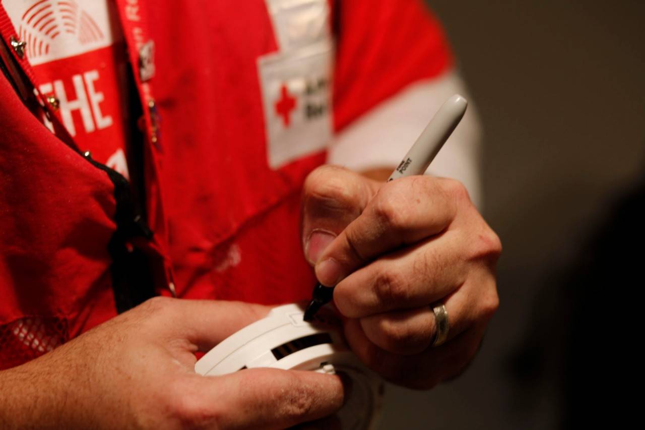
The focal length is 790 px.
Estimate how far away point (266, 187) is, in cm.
55.4
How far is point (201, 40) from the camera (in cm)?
49.8
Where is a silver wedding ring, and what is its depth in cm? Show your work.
Location: (440, 324)
Endpoints: (439, 345), (441, 305)
Size in the image = √((441 - 439)² + (345 - 305)²) = 40 px
Actual size ≈ 2.1 cm
Distance from the camera = focal length · actual size / size in the image = 790 · 2.1 / 40 = 41.5 cm
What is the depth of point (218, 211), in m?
0.516
